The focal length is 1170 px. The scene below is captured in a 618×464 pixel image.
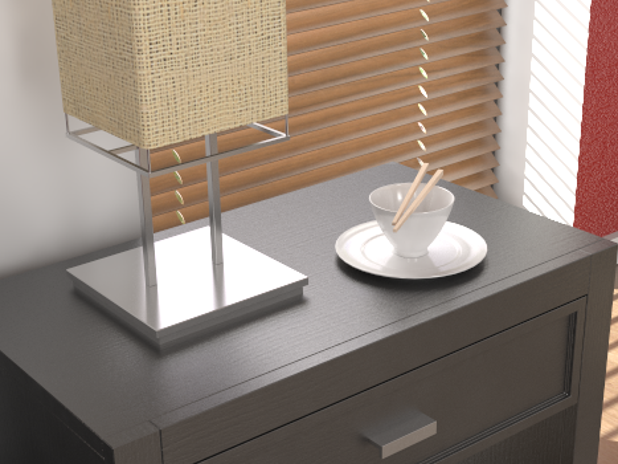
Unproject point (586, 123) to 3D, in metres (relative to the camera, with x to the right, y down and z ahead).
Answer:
(0.52, -0.20, 2.22)

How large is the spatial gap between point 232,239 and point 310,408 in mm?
305

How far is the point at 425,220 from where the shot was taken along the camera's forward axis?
1.35 metres

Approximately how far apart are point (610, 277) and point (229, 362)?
52 cm

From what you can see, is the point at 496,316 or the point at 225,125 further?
the point at 496,316

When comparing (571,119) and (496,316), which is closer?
(496,316)

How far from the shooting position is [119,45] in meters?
1.13

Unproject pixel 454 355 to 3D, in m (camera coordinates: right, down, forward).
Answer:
(0.16, 0.14, 1.30)

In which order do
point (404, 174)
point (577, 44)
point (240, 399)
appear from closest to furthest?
1. point (240, 399)
2. point (404, 174)
3. point (577, 44)

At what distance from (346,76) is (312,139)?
123mm

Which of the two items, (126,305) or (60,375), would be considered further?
(126,305)

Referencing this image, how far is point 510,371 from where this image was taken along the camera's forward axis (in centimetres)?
139

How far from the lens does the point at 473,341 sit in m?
1.31

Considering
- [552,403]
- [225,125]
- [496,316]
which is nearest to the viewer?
[225,125]

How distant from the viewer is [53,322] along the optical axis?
126 centimetres

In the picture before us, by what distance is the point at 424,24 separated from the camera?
2.11 metres

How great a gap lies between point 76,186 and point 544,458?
2.31 feet

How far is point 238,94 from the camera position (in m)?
1.19

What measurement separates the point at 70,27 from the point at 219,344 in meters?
0.36

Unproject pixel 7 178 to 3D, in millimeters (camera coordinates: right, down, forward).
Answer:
(-360, -64, 1385)

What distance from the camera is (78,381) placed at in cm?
115

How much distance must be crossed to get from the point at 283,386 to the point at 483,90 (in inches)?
50.0

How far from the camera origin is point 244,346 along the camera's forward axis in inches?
47.5
